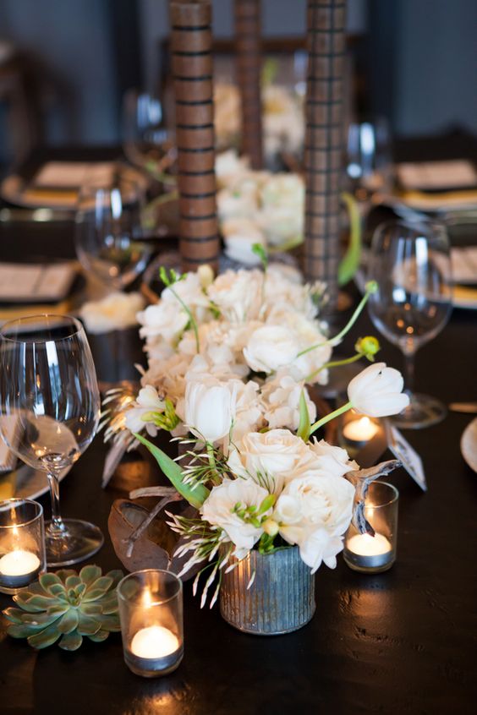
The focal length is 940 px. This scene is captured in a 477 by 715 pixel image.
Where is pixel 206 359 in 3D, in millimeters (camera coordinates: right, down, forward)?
(-30, 2, 893)

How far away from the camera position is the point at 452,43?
14.6 feet

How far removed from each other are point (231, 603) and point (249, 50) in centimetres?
154

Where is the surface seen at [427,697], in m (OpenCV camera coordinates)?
(0.14, 0.25, 0.69)

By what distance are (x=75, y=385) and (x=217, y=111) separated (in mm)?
1596

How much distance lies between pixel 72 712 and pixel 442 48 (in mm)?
4298

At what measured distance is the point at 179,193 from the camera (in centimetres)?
124

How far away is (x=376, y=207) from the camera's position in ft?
6.67

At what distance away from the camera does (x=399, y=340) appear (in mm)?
1185

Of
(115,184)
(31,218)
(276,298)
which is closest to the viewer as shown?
(276,298)

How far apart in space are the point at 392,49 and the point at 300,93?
1.98 meters

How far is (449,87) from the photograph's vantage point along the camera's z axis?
4.49m

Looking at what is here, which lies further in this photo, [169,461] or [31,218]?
[31,218]

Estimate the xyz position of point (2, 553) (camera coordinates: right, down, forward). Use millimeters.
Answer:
(-207, 171, 824)

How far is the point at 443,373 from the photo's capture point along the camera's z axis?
1.28m

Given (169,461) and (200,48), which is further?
(200,48)

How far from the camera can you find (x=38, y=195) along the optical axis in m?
2.18

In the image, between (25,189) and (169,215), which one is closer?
(169,215)

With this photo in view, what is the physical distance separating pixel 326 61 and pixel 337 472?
80cm

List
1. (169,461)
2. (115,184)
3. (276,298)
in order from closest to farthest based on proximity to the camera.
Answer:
(169,461), (276,298), (115,184)

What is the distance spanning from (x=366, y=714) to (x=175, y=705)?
14cm

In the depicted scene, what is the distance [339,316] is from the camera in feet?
4.86

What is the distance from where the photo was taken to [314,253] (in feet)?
4.57
